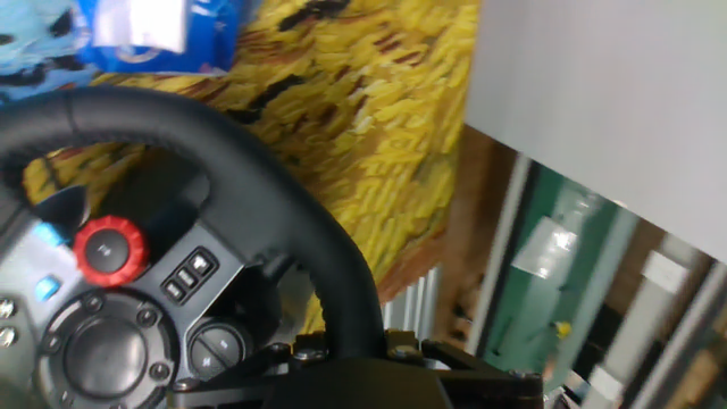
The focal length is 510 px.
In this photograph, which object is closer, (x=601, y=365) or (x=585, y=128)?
(x=585, y=128)

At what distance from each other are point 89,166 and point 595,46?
538mm

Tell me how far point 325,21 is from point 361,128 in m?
0.116

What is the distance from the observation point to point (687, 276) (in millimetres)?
1332

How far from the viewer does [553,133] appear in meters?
0.682

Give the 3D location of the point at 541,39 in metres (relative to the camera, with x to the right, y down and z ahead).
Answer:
(0.218, -0.199, 0.640)

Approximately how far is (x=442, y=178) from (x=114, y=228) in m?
0.451

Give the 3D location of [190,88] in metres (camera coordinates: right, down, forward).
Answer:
(-0.128, -0.081, 0.374)

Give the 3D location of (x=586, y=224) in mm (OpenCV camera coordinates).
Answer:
(528, 59, 1232)

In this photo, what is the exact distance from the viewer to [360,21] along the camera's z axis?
0.438 meters

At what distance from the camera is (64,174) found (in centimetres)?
34.5

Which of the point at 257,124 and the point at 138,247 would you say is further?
the point at 257,124

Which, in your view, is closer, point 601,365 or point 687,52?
point 687,52

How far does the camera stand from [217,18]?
0.306 m

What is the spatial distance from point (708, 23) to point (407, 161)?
1.067 feet

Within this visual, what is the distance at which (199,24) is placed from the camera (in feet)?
0.980

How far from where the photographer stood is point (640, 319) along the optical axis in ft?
4.830

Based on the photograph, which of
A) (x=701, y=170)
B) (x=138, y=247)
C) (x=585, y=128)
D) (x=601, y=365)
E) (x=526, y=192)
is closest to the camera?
(x=138, y=247)

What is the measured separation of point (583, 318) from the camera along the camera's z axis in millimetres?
1590

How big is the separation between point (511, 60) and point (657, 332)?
1.132m

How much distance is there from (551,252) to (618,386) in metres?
0.678

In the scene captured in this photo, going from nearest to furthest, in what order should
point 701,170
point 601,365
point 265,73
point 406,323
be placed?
point 265,73
point 701,170
point 406,323
point 601,365

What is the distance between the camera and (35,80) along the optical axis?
310 mm
